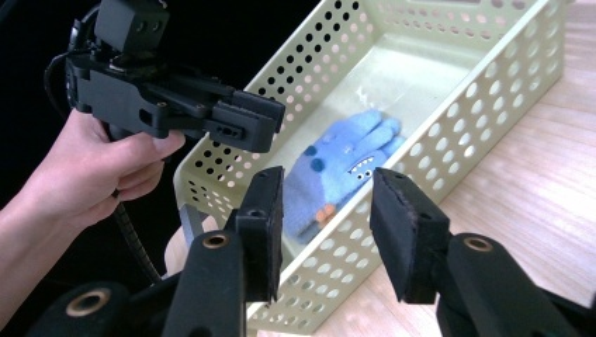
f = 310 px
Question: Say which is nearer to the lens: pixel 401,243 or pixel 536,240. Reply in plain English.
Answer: Of the two, pixel 401,243 and pixel 536,240, the one nearest the camera is pixel 401,243.

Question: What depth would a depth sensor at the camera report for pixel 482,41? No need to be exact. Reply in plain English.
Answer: Pixel 482,41 lies at roughly 25 cm from the camera.

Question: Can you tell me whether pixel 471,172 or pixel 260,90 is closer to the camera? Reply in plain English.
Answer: Of pixel 471,172 and pixel 260,90, nearest the camera position is pixel 471,172.

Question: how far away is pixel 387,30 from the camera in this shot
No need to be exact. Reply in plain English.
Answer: In this image, the depth of pixel 387,30 is roughly 34 cm.

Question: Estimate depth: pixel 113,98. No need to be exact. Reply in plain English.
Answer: The distance between the camera and pixel 113,98 comes out to 18 cm.

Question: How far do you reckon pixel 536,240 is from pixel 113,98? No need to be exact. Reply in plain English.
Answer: In the real scene, pixel 536,240 and pixel 113,98 are separated by 27 cm, point to point.

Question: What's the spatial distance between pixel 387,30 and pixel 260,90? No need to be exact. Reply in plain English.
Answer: In the real scene, pixel 387,30 and pixel 260,90 are separated by 16 cm, point to point.

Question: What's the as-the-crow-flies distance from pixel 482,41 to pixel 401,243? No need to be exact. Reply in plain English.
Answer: The estimated distance from pixel 401,243 to pixel 482,41 is 24 cm.

